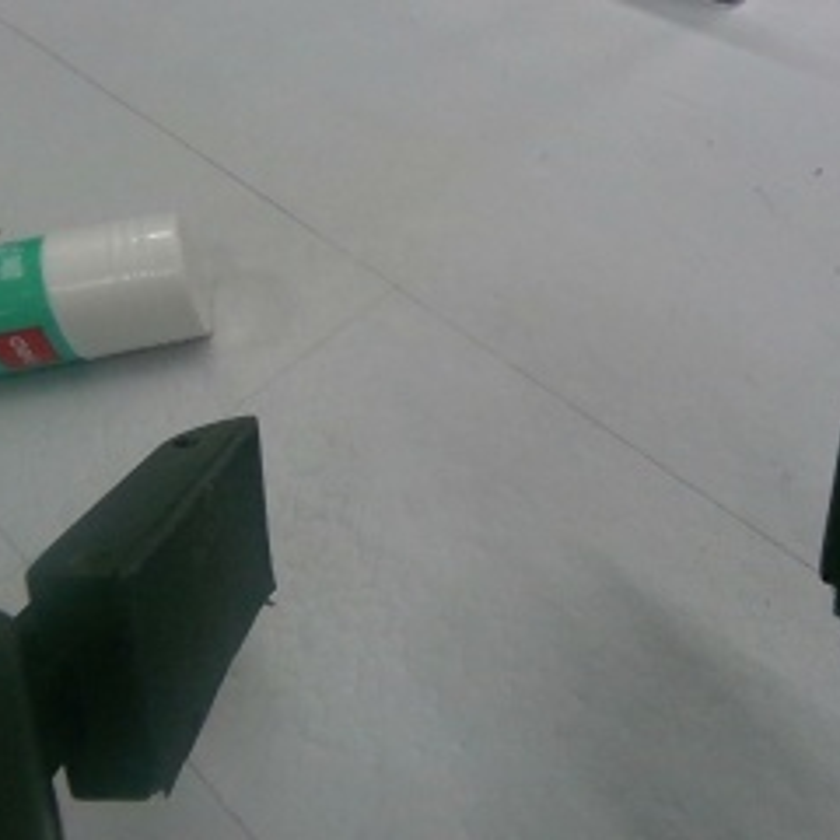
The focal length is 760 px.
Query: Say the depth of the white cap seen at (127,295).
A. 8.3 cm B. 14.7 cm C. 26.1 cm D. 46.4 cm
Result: B
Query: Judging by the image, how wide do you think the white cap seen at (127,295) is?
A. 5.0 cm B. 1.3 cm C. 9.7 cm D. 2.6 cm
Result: D
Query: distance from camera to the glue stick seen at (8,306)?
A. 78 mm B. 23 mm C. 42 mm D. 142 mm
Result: D
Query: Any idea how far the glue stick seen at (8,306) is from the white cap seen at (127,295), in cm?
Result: 2.1 cm
